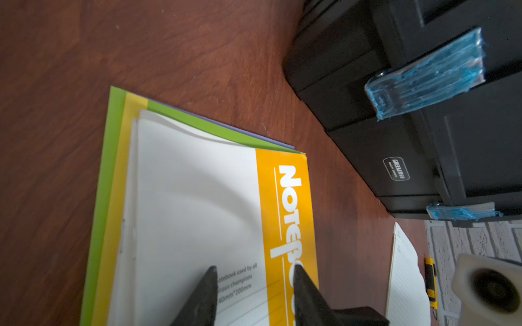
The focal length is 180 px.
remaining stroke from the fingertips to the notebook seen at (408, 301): 14.7 cm
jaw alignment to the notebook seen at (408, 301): Right: 29.8 cm, down: 29.3 cm
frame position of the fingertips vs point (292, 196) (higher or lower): Lower
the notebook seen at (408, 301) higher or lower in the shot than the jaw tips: Lower
